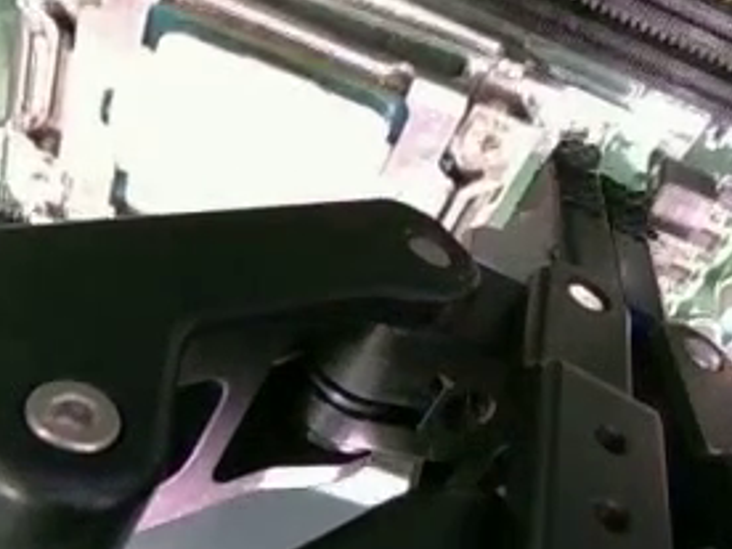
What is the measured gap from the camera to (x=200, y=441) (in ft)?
0.32

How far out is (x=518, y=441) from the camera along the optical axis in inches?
3.48

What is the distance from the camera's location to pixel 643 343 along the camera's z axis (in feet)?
0.40

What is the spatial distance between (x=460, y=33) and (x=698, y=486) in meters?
0.09

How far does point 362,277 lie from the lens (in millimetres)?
103

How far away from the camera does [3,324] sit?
3.13 inches

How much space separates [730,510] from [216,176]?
0.12m

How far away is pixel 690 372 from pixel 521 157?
0.07 m

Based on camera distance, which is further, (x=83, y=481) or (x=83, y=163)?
(x=83, y=163)

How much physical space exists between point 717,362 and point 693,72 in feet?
0.18

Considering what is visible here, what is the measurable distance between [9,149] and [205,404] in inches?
4.55

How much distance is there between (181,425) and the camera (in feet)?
0.32

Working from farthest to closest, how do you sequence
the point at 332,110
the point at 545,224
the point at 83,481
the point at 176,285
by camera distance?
the point at 332,110, the point at 545,224, the point at 176,285, the point at 83,481

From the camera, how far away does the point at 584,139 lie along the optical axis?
0.563ft

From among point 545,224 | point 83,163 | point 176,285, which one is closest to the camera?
point 176,285

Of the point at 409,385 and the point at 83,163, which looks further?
the point at 83,163

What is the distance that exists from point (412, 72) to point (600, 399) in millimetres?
84

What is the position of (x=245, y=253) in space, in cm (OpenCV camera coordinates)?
(-1.1, -0.2, 9.9)

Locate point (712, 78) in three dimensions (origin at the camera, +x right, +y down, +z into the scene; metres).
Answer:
(0.052, -0.030, 0.155)

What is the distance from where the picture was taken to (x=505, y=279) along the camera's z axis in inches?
4.78

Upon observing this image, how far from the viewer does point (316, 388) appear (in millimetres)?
109

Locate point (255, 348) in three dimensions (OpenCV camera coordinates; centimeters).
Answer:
(-1.0, 0.7, 9.6)

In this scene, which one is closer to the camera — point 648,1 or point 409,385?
point 409,385
